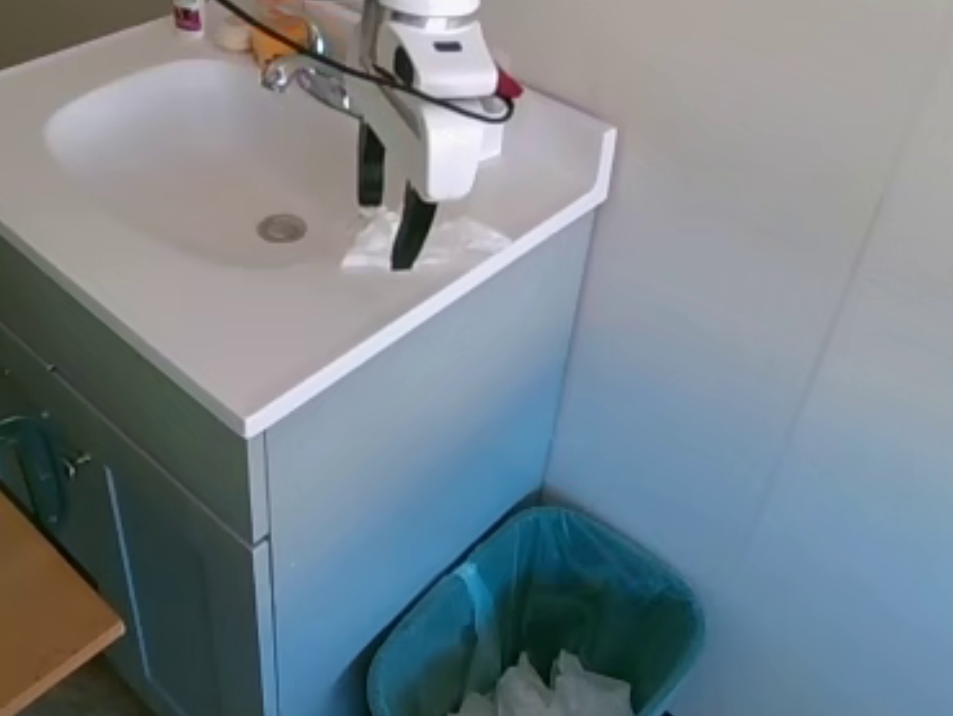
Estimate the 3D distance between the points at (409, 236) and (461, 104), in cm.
13.6
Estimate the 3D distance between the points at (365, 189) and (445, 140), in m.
0.181
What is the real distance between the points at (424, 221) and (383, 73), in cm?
12.2
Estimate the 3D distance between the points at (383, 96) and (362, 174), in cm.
9.9
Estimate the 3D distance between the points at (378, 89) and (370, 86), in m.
0.018
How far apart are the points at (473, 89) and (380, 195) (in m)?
0.205
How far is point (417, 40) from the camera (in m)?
0.731
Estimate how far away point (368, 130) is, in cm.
87.0
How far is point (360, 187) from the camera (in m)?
0.899
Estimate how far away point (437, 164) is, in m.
0.734
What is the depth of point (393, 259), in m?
0.835
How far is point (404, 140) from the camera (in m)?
0.777
